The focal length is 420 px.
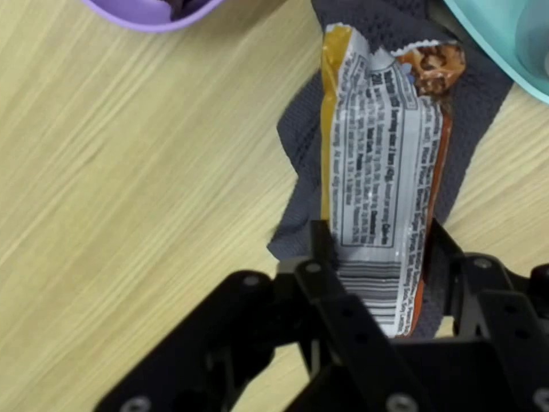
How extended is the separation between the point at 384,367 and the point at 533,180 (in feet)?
0.817

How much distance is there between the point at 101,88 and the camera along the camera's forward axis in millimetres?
307

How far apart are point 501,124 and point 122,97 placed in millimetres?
260

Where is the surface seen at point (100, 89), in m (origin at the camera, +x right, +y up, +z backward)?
(-0.125, 0.084, -0.307)

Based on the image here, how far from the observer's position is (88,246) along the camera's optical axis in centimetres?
36.9

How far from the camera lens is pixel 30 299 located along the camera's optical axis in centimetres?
41.0

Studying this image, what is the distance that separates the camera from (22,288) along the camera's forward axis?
406 mm

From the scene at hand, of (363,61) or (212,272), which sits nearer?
(363,61)

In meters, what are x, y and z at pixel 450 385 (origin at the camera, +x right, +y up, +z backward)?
(0.034, -0.035, -0.080)

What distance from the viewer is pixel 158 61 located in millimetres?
290

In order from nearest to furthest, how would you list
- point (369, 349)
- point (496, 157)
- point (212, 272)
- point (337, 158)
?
point (369, 349) → point (337, 158) → point (496, 157) → point (212, 272)

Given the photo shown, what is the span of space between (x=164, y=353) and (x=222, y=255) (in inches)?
9.95

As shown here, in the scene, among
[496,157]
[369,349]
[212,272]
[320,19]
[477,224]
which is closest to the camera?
[369,349]

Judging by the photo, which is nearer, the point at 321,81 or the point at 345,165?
the point at 345,165

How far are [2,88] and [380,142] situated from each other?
0.312 meters

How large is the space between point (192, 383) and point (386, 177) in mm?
89

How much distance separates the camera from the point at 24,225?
37.4 cm

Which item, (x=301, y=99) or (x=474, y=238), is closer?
(x=301, y=99)

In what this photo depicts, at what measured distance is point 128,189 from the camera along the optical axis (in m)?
0.337

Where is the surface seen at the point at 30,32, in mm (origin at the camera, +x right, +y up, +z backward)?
(-170, 122, -301)

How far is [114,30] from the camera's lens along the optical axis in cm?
28.8

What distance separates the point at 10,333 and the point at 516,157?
1.585ft

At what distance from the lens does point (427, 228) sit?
147mm
